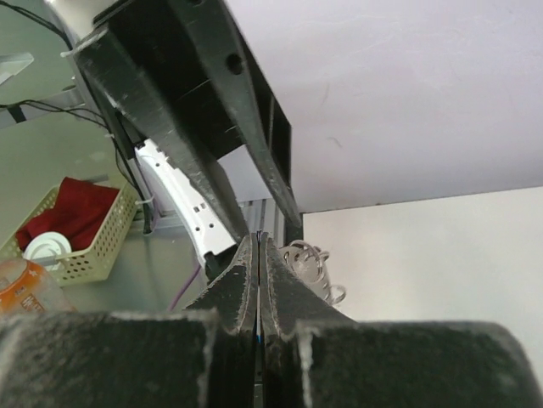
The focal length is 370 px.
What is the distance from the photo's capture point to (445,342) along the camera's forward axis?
3.2 cm

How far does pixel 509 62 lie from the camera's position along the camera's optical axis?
2.006 ft

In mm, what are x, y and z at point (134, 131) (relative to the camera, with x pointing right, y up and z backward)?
(-196, 103, -517)

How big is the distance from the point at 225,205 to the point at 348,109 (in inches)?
21.71

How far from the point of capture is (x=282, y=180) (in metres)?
0.171

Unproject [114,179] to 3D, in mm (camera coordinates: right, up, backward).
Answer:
(-373, 57, -855)

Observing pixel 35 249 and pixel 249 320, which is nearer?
pixel 249 320

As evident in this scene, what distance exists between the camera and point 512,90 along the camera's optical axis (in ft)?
2.093

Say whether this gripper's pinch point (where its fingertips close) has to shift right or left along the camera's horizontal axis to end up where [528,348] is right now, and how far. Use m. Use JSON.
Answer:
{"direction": "right", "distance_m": 0.319}

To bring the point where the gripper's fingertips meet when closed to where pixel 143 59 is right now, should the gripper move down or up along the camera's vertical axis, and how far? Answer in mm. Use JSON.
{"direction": "up", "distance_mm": 87}

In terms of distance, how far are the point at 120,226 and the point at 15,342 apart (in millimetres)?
790

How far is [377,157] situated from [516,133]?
0.828ft

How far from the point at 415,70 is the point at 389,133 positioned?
0.119m

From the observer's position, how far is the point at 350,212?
0.721 metres

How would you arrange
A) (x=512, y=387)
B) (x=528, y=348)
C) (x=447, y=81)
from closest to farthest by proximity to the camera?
(x=512, y=387) → (x=528, y=348) → (x=447, y=81)

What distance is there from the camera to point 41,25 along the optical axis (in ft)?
1.976

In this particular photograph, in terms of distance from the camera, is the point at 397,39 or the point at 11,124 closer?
the point at 397,39

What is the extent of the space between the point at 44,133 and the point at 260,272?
91.4 cm

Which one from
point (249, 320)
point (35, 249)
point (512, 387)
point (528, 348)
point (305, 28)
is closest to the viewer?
point (512, 387)

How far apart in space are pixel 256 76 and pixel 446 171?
0.644 m

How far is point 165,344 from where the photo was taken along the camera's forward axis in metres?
0.032

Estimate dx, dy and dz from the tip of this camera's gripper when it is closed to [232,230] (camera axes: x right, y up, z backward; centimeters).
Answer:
(-1.4, 0.4, -2.5)

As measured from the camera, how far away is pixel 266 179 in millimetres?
170

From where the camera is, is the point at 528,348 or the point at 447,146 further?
the point at 447,146

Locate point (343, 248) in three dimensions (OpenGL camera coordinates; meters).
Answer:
(0.125, -0.078, -0.644)

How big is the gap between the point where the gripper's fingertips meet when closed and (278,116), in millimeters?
100

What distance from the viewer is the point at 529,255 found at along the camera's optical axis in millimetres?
562
